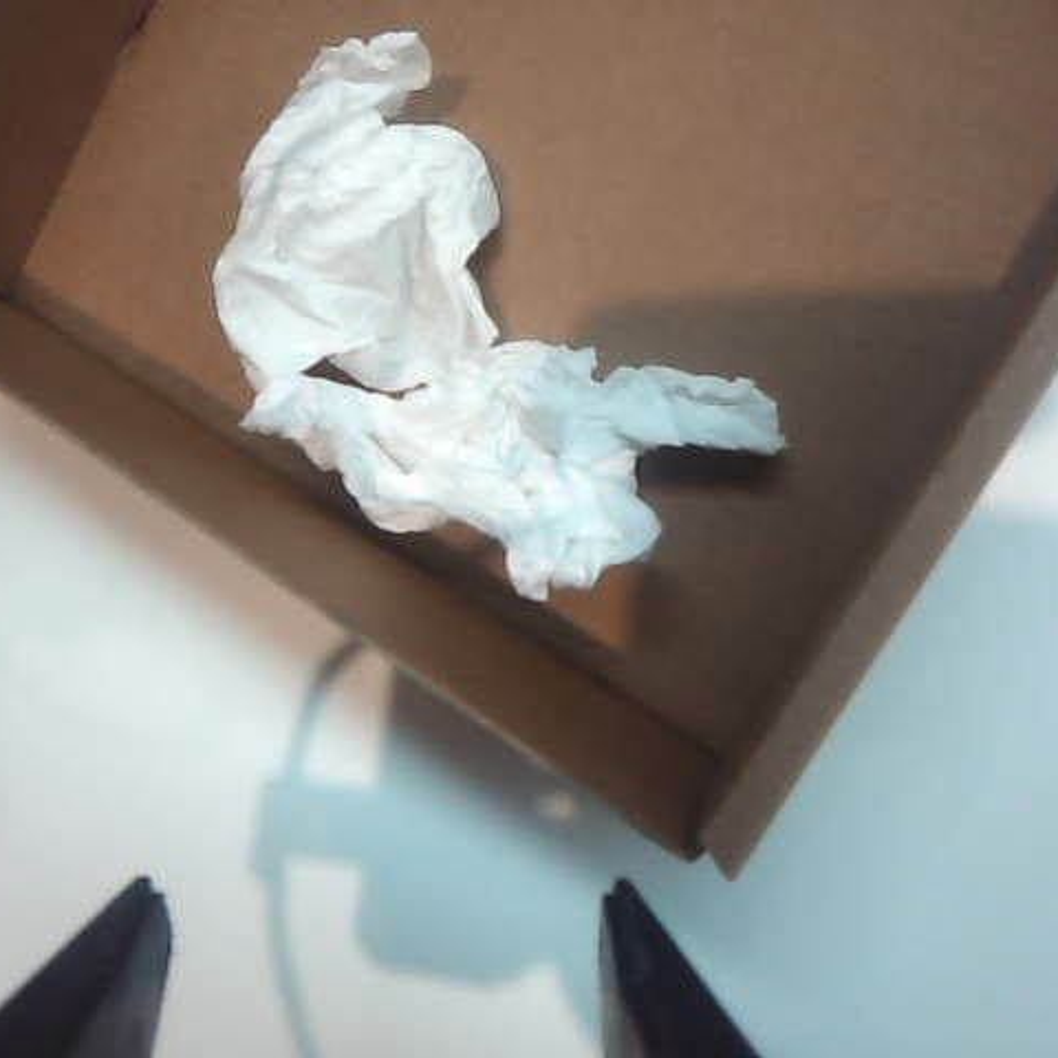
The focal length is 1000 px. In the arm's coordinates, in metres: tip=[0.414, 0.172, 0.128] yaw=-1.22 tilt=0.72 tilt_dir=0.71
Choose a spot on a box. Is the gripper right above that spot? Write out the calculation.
Box: at (871, 208)
Going straight down, the gripper lands at: (589, 785)
Error right in the picture ≈ 0.050 m
Error up in the picture ≈ 0.102 m
Picture right, in the arm's axes = (cos(yaw), sin(yaw)) = (cos(-1.22), sin(-1.22)) = (0.344, -0.939)
Picture up, in the arm's axes = (-sin(yaw), cos(yaw)) = (0.939, 0.344)
Move = error right × picture right + error up × picture up = 0.050 × (0.344, -0.939) + 0.102 × (0.939, 0.344) = (0.113, -0.012) m
Goal = tip + move = (0.414, 0.172) + (0.113, -0.012) = (0.527, 0.160) m
Distance to move = √(0.113² + (-0.012)²) = 0.114 m
Lined up (within 0.02 m)? 0.114 ≥ 0.02, so no
